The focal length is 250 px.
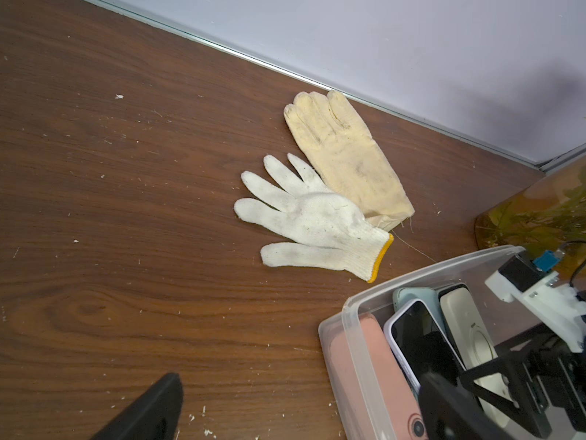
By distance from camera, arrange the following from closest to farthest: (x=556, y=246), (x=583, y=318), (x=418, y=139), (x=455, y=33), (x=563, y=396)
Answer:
(x=563, y=396) < (x=583, y=318) < (x=556, y=246) < (x=455, y=33) < (x=418, y=139)

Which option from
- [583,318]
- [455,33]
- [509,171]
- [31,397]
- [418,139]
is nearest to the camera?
[31,397]

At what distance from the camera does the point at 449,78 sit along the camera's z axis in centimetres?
46.8

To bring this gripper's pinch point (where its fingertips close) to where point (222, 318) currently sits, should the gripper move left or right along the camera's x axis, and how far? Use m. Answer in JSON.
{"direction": "left", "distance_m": 0.073}

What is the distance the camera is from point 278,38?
0.422 m

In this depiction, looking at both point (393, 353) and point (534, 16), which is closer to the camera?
point (393, 353)

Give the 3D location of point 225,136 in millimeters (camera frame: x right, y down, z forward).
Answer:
(-91, -104, 341)

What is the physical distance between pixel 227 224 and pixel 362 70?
1.217 ft

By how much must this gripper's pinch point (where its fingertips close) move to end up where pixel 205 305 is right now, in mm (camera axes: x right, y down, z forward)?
(-90, 25, 154)

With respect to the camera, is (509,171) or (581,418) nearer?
(581,418)

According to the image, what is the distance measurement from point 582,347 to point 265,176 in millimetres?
369

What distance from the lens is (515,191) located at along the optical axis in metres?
0.562

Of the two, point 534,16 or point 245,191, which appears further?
point 534,16

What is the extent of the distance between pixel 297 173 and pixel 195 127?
0.145 m

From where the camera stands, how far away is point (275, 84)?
1.375 ft

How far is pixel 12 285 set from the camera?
0.205 metres

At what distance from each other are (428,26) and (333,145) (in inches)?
9.22

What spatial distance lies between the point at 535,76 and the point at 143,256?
0.691 meters

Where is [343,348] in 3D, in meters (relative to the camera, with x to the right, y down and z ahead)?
(0.050, 0.121, 0.239)

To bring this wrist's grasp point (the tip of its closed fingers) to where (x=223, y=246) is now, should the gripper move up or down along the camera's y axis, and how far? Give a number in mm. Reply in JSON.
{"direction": "up", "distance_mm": 28}

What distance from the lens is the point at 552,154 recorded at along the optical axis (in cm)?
61.9

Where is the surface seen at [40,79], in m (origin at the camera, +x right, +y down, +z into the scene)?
(-0.280, -0.146, 0.289)

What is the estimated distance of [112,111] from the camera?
0.301 metres

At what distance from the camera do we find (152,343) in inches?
8.61

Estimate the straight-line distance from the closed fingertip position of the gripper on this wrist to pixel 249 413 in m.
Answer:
0.173

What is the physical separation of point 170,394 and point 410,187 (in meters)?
0.444

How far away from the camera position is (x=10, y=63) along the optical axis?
28.5cm
